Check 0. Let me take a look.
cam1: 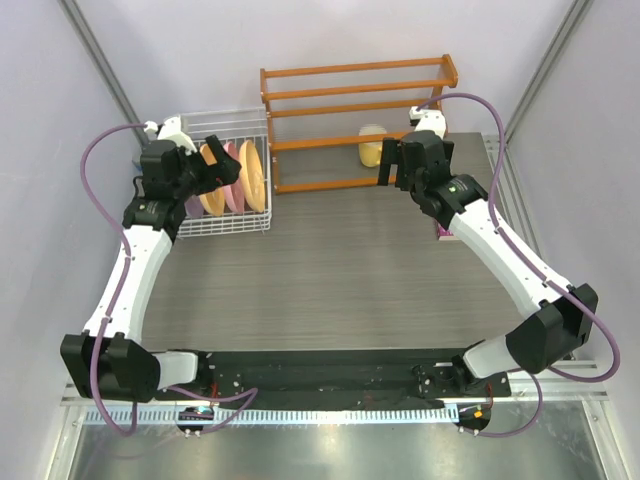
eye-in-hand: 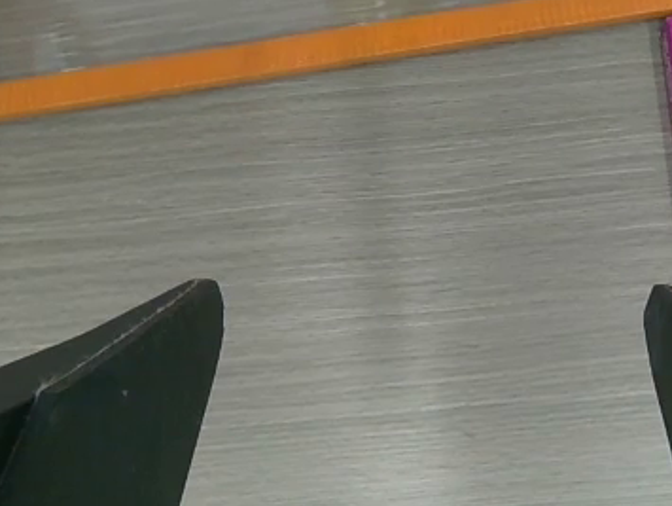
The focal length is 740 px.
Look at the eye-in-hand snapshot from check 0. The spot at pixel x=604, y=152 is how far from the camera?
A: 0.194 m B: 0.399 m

B

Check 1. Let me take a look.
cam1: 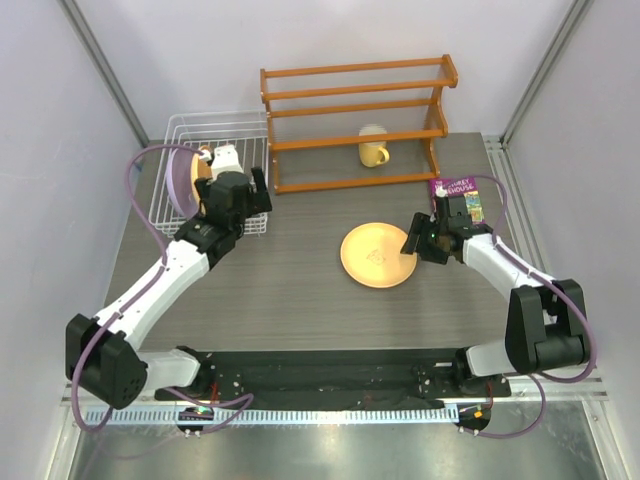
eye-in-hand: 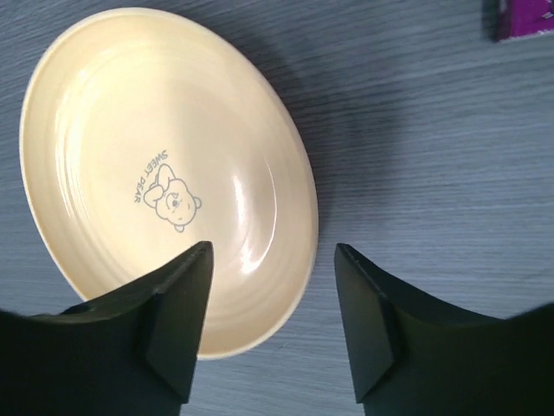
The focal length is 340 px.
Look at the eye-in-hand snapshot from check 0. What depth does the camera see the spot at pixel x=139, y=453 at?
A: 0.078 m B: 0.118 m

B

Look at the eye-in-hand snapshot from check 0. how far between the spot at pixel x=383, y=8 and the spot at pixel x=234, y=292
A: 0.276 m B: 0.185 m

B

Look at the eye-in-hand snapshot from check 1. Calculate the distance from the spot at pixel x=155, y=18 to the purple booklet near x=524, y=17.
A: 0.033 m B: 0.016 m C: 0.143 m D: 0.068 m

C

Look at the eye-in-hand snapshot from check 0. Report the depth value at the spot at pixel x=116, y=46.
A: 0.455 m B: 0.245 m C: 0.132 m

A

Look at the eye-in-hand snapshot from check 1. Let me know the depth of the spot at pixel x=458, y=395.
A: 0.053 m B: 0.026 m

A

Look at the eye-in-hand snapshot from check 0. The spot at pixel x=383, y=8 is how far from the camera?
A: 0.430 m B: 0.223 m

A

